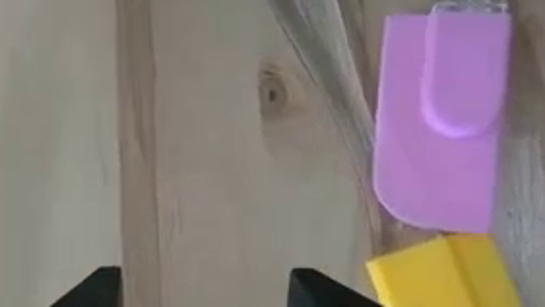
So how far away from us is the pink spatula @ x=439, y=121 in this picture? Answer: Somewhere near 175 mm.
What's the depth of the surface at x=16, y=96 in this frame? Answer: The depth is 197 mm.
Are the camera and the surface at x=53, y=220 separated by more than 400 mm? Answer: no
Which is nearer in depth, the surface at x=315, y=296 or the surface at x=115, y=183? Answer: It looks like the surface at x=315, y=296 is nearer.
